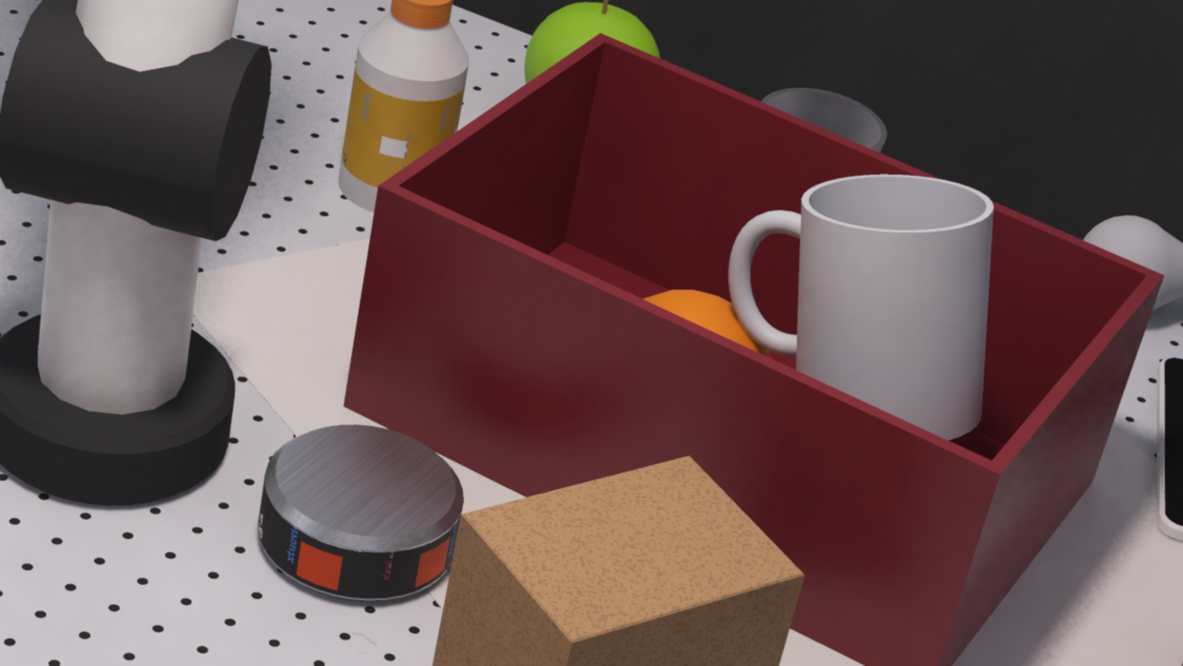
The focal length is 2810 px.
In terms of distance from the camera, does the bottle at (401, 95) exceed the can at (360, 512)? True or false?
True.

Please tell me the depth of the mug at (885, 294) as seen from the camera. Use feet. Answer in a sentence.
It's 3.9 feet away.

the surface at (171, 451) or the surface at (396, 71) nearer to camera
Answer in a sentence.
The surface at (171, 451) is closer to the camera.

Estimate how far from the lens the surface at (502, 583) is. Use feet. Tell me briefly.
3.5 feet from the camera.

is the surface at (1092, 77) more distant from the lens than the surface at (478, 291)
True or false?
True.

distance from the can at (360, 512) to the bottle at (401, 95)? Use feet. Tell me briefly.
Looks like 1.0 feet.

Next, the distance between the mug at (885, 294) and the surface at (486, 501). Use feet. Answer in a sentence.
I get 0.7 feet.

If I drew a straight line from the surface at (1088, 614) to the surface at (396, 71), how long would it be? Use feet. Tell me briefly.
1.4 feet

